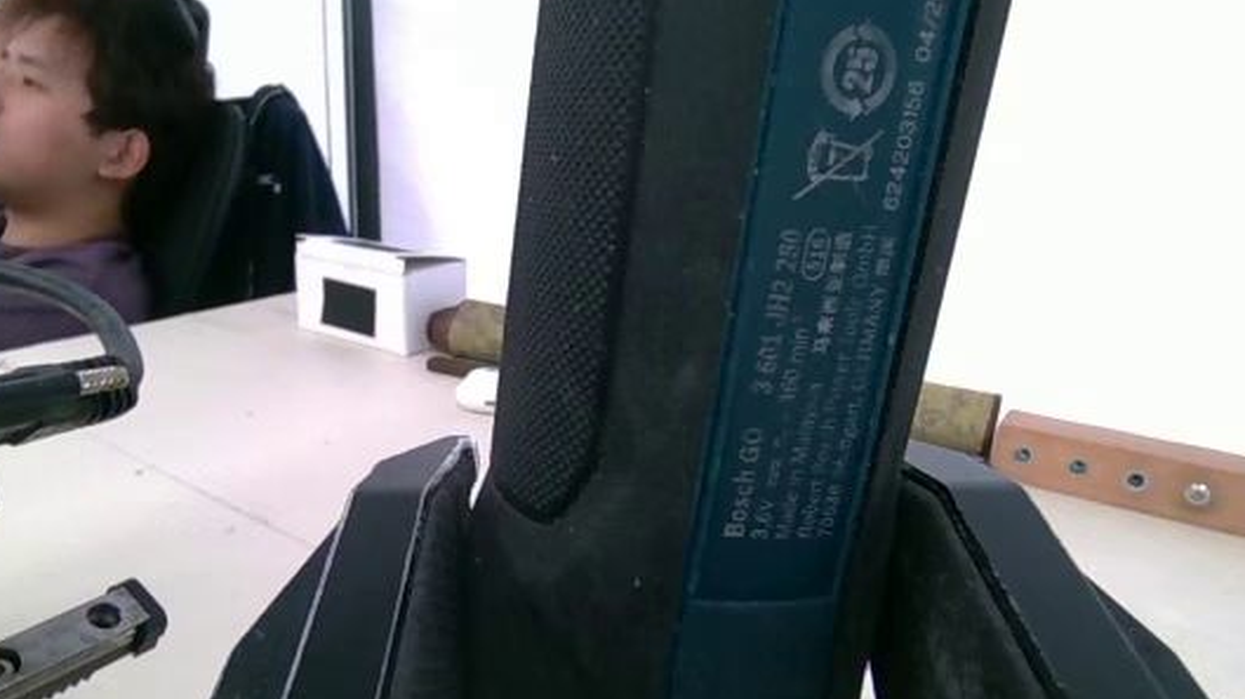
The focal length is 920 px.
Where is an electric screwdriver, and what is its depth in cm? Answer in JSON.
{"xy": [770, 36], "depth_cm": 6.1}
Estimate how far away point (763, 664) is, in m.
0.074
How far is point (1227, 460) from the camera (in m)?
0.512
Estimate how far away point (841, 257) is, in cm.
6.5
